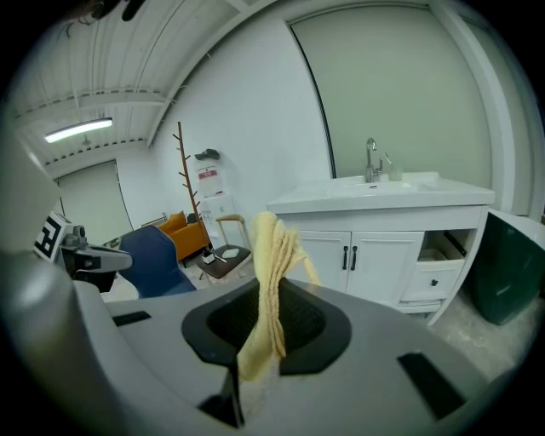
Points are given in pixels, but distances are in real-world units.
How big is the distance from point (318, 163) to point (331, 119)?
0.388m

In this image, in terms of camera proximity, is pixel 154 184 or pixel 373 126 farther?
pixel 154 184

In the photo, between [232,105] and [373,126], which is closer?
[373,126]

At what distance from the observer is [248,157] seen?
1155mm

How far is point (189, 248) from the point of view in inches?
66.42

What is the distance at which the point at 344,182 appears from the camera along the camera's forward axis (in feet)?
2.541

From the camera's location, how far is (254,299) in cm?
8.9

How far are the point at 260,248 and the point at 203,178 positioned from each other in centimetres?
142.2

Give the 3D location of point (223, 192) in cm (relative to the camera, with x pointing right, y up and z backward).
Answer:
(-58.1, 26.7, -143.4)

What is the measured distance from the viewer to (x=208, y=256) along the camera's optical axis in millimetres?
874

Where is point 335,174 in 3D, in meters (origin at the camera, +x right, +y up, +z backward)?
(0.492, 0.324, -0.941)

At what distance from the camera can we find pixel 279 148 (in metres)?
0.977

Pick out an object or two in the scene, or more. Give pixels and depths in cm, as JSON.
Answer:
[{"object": "bunched yellow towelling cloth", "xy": [270, 256], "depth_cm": 9.9}]

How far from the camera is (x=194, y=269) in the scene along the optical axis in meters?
1.529

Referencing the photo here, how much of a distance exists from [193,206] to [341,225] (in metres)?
1.346

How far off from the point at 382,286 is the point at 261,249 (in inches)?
27.50

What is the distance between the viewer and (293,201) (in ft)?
1.652

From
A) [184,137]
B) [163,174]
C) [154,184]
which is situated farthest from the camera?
[154,184]
